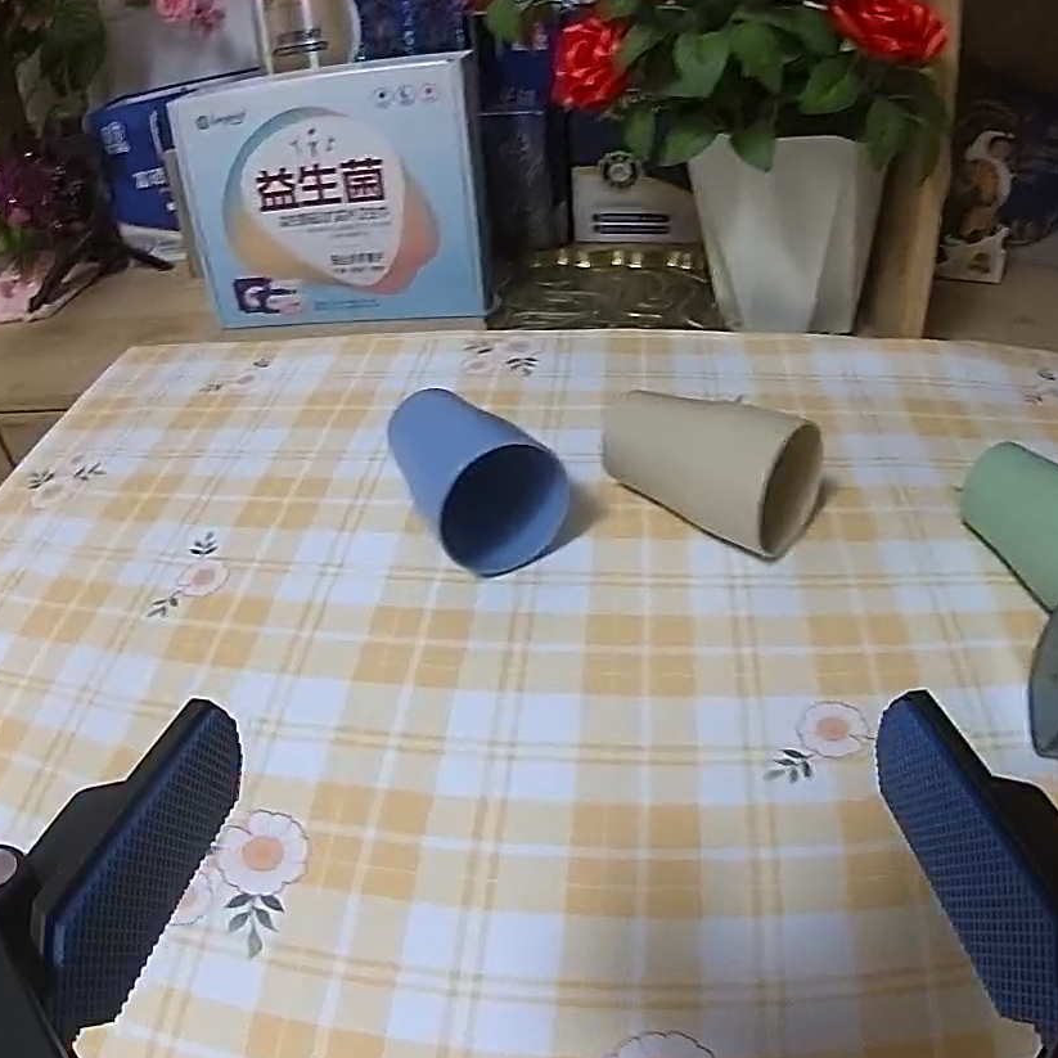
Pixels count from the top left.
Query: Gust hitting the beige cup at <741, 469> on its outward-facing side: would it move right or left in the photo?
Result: left
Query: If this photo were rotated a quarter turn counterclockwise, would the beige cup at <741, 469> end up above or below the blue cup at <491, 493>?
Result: above
